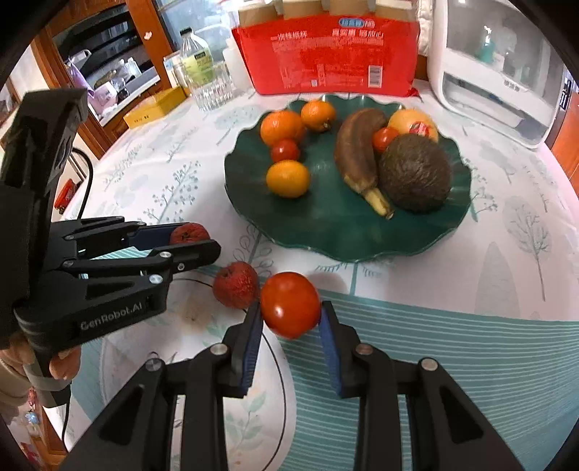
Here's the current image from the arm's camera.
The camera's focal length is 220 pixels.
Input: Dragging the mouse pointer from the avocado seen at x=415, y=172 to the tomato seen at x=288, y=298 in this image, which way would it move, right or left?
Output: Left.
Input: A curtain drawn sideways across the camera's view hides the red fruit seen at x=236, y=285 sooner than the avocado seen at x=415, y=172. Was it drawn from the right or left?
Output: Left.
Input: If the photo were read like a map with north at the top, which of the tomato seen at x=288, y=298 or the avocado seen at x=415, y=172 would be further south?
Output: The tomato.
